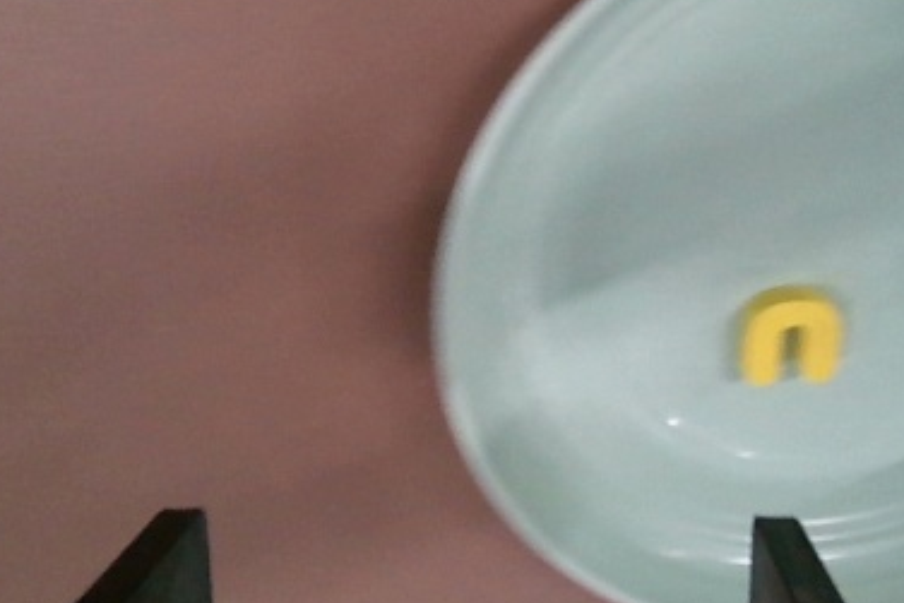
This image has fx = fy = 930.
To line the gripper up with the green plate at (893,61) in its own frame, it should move 0.089 m to the right and 0.085 m up.
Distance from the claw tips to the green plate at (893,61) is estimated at 0.135 m.
